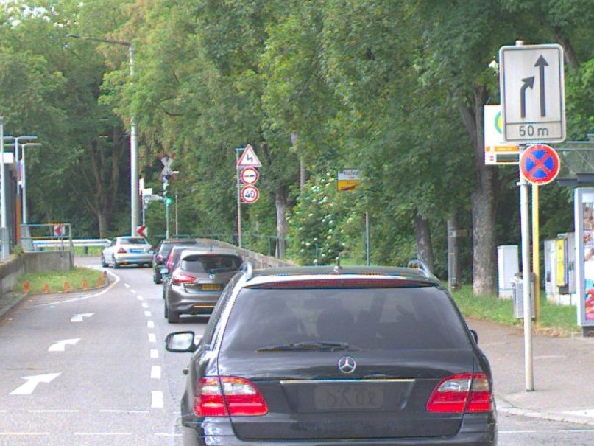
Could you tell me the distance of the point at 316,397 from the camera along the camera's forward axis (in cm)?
1302

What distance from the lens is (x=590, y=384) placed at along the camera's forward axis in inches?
1056

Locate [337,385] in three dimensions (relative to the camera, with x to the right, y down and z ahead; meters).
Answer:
(0.21, 0.83, 13.09)

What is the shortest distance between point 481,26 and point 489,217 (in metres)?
19.9

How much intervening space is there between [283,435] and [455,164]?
38252mm

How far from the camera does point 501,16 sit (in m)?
42.4

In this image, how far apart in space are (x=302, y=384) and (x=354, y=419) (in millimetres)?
326

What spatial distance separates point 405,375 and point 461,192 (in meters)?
38.4

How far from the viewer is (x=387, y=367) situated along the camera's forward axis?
1316 centimetres

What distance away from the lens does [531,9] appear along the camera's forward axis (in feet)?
134

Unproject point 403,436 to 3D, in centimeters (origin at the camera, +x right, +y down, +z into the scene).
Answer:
(56, 110, 1308)

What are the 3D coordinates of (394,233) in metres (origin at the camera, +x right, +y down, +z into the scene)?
(2.69, 0.28, 69.16)

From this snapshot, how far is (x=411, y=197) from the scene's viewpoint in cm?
6051

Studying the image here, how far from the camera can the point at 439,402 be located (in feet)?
43.0

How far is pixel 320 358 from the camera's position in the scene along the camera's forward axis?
13.0 meters

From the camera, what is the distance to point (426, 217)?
6168 cm
